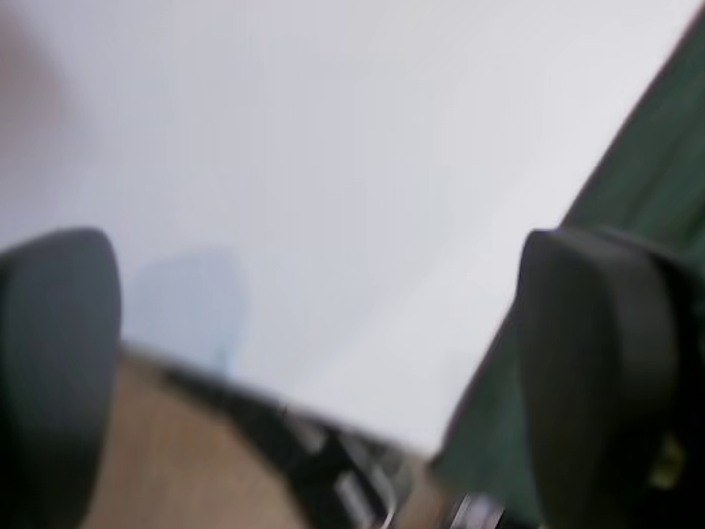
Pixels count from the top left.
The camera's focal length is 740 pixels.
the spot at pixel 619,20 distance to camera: 0.240 meters
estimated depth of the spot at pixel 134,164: 0.239 meters
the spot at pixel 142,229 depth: 0.242 meters
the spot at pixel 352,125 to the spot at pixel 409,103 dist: 0.020 meters
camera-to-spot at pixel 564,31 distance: 0.240 meters
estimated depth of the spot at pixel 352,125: 0.242 meters
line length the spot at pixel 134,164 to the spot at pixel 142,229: 0.021 meters
